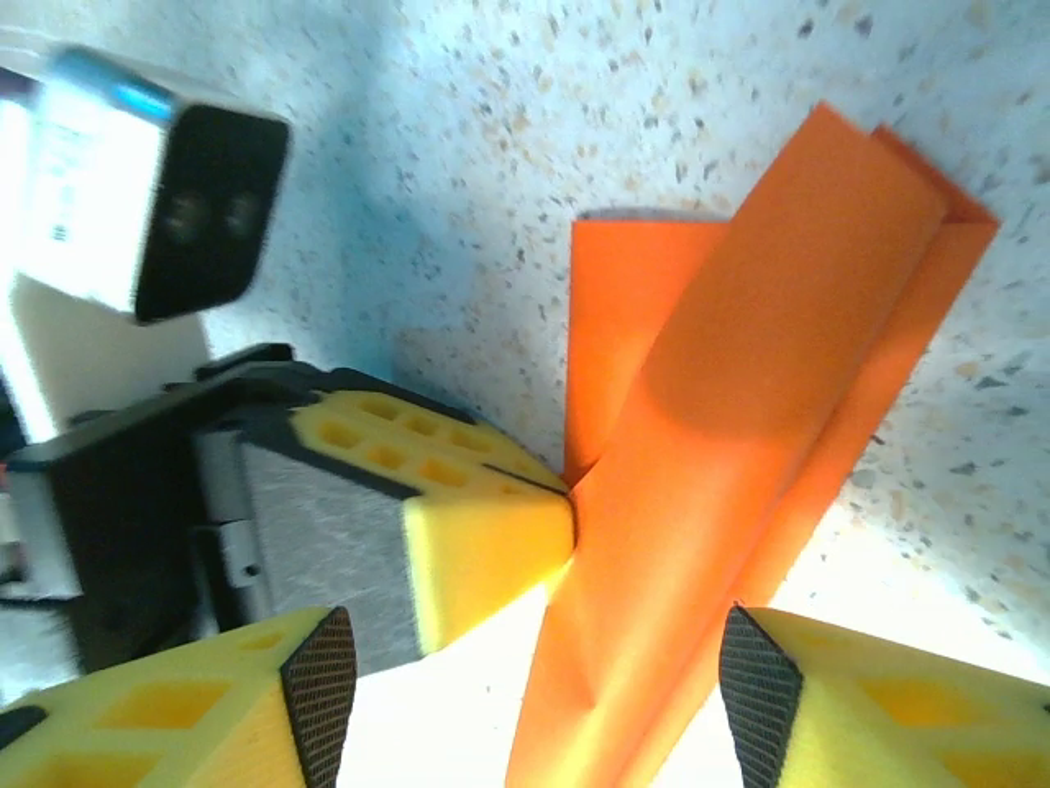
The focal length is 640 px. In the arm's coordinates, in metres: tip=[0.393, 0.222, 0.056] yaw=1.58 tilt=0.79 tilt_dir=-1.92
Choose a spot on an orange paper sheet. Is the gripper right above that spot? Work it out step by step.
Orange paper sheet: at (727, 434)
Going straight down, the gripper lands at: (656, 565)
Gap right in the image ≈ 0.012 m
Gap up in the image ≈ 0.027 m
Image right, in the arm's axes = (cos(yaw), sin(yaw)) = (cos(1.58), sin(1.58)) = (-0.009, 1.000)
Image up, in the arm's axes = (-sin(yaw), cos(yaw)) = (-1.000, -0.009)
Move = gap right × image right + gap up × image up = 0.012 × (-0.009, 1.000) + 0.027 × (-1.000, -0.009) = (-0.027, 0.012) m
New position = tip + move = (0.393, 0.222) + (-0.027, 0.012) = (0.366, 0.234) m
Length of the move = √((-0.027)² + 0.012²) = 0.030 m
Lined up (within 0.02 m)? 0.030 ≥ 0.02, so no
